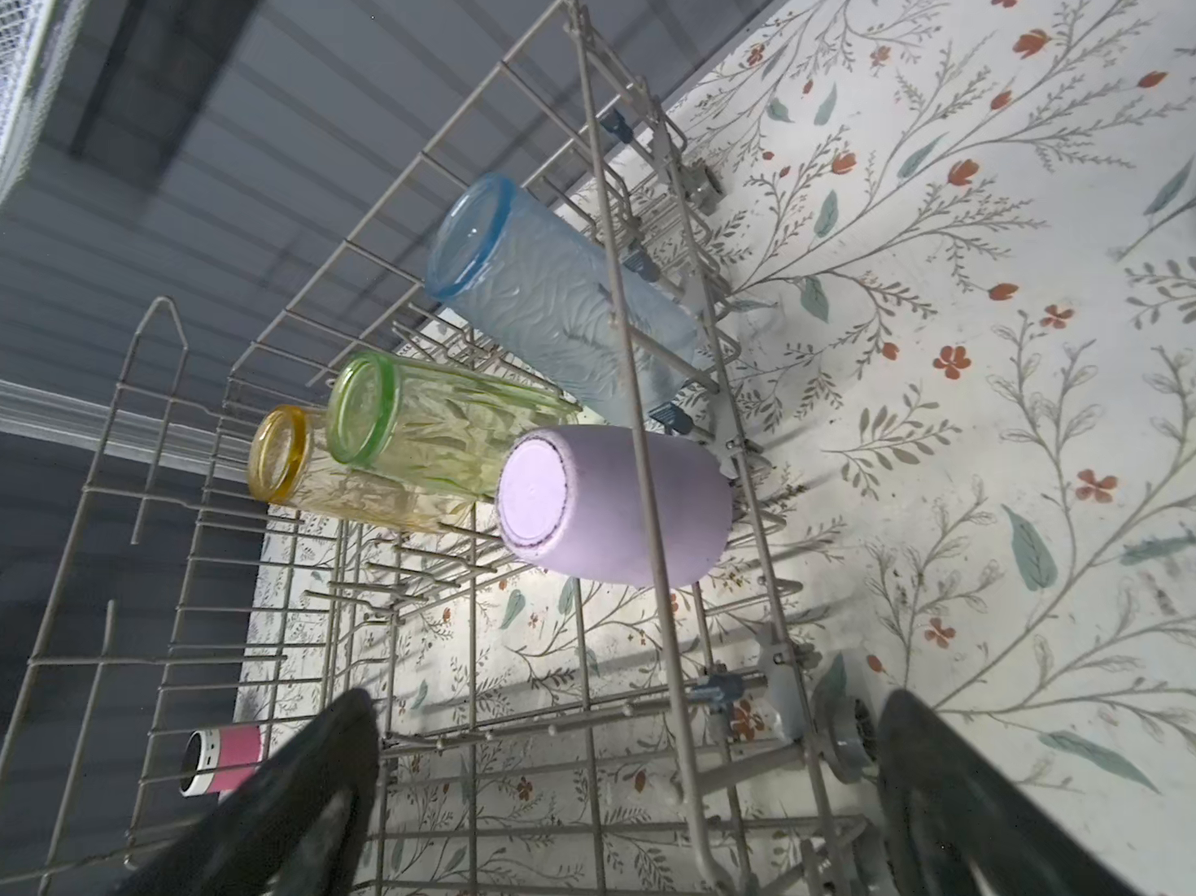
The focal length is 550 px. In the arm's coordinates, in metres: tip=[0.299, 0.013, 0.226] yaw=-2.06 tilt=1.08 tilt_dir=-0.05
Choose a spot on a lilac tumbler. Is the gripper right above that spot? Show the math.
Lilac tumbler: at (571, 518)
Spot straight below the gripper: (922, 700)
Gap right in the image ≈ -0.084 m
Gap up in the image ≈ 0.062 m
Image right, in the arm's axes = (cos(yaw), sin(yaw)) = (cos(-2.06), sin(-2.06)) = (-0.470, -0.883)
Image up, in the arm's axes = (-sin(yaw), cos(yaw)) = (0.883, -0.470)
Move = gap right × image right + gap up × image up = -0.084 × (-0.470, -0.883) + 0.062 × (0.883, -0.470) = (0.094, 0.045) m
Goal = tip + move = (0.299, 0.013) + (0.094, 0.045) = (0.393, 0.058) m
Length of the move = √(0.094² + 0.045²) = 0.104 m
Lined up (within 0.02 m)? 0.104 ≥ 0.02, so no
